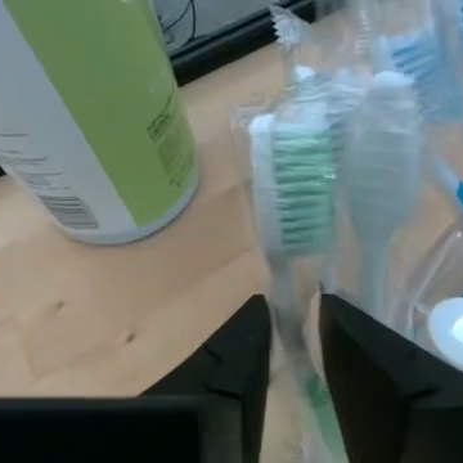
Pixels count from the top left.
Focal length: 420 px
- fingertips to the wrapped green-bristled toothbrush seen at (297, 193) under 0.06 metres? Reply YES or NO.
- YES
